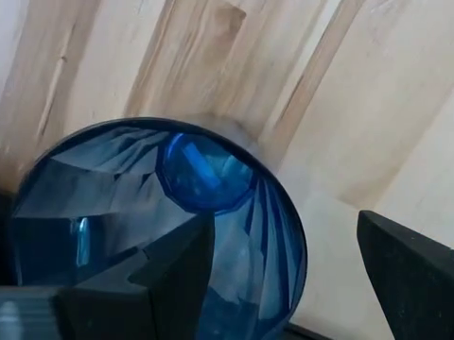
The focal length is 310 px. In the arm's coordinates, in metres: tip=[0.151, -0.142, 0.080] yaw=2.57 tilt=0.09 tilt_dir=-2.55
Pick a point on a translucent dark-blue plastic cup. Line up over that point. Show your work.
Translucent dark-blue plastic cup: pixel (189, 164)
Spot straight below the gripper: (272, 161)
Gap right in the picture ≈ -0.054 m
Gap up in the picture ≈ 0.000 m
Picture right, in the arm's axes = (cos(yaw), sin(yaw)) = (cos(2.57), sin(2.57)) = (-0.841, 0.541)
Picture up, in the arm's axes = (-sin(yaw), cos(yaw)) = (-0.541, -0.841)
Move = gap right × picture right + gap up × picture up = -0.054 × (-0.841, 0.541) + 0.000 × (-0.541, -0.841) = (0.045, -0.029) m
Goal = tip + move = (0.151, -0.142) + (0.045, -0.029) = (0.196, -0.171) m
Distance to move = √(0.045² + (-0.029)²) = 0.054 m
Lined up before moving (within 0.02 m)? 0.054 ≥ 0.02, so no
